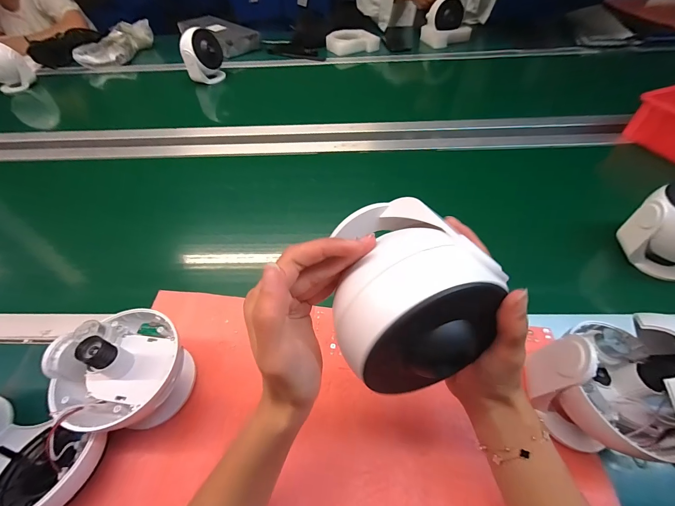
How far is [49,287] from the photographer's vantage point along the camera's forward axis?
3.467 ft

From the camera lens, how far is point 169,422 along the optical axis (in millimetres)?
341

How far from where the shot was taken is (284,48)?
1.121 meters

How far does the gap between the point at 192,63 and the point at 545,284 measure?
110.7 centimetres

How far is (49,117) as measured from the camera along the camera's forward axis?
3.580 feet

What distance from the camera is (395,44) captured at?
1.402 metres

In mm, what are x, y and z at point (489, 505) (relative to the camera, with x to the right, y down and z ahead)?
(141, 233, 285)

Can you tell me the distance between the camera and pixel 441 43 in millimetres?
1066

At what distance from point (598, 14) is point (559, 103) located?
0.275 m

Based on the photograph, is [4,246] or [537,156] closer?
[537,156]

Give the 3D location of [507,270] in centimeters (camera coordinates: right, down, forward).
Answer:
(41.5, 4.4, 75.3)

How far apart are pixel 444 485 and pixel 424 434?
0.144 ft

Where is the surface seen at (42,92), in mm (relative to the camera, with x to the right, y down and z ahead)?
(-982, -533, 1027)

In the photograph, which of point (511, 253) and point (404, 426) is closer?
point (404, 426)

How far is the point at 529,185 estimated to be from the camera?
74.2cm

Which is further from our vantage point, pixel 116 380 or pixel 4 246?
pixel 4 246

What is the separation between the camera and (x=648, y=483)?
11.66 inches

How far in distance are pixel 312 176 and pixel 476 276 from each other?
0.551 meters

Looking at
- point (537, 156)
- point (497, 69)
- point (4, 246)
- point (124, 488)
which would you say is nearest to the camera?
point (124, 488)

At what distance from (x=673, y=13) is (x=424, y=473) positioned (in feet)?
5.500

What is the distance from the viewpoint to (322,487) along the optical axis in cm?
29.6

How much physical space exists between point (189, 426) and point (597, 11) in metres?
1.609

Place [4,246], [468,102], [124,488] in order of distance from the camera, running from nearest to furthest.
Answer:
[124,488], [4,246], [468,102]
